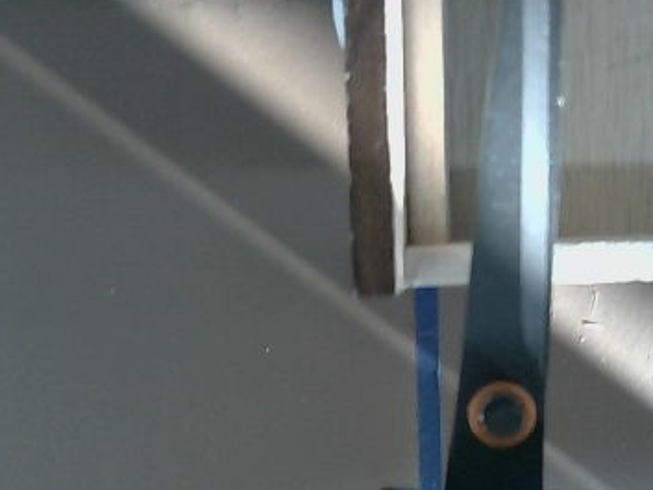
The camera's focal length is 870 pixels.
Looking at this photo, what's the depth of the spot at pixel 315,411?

364 mm.

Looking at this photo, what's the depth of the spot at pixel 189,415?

366 mm.

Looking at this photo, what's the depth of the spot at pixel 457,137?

244 mm.

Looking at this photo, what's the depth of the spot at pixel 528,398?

128 mm.

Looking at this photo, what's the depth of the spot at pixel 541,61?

130 mm.

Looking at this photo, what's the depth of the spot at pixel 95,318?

366 mm.

